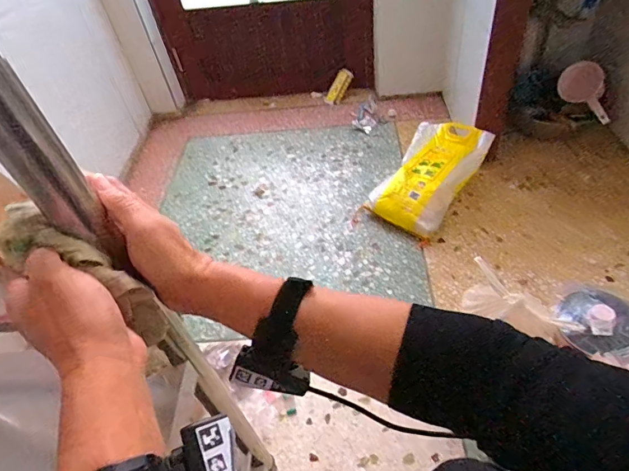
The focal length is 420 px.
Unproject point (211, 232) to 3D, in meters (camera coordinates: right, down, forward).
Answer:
(-0.330, -0.008, 1.373)

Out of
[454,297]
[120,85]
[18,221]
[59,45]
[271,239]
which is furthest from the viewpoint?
[120,85]

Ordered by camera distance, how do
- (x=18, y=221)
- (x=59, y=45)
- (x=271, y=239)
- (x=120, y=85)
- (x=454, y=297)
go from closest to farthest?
(x=18, y=221) → (x=454, y=297) → (x=271, y=239) → (x=59, y=45) → (x=120, y=85)

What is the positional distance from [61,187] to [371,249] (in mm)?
988

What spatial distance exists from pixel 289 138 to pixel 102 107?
0.707 meters

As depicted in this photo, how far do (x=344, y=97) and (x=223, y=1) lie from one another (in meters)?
0.607

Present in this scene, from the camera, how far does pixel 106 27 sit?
1.581m

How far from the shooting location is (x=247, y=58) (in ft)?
5.990

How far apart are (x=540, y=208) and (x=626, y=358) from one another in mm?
578

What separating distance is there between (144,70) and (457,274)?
1.457m

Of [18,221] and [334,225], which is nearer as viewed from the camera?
[18,221]

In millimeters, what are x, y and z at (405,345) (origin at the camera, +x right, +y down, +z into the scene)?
(80, 96, 358)

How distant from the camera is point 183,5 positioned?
1.680 metres

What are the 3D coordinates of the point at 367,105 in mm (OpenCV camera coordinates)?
(224, -548, 1746)

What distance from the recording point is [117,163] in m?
1.740

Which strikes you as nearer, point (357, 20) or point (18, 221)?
point (18, 221)

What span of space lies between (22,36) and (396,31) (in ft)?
4.334

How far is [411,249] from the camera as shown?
3.986 ft

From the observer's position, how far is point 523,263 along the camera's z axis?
1125 mm

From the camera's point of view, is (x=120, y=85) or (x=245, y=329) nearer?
(x=245, y=329)

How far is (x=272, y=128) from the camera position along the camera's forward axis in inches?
69.16

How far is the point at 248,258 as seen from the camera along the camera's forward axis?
126.4 cm

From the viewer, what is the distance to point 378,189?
1309 mm
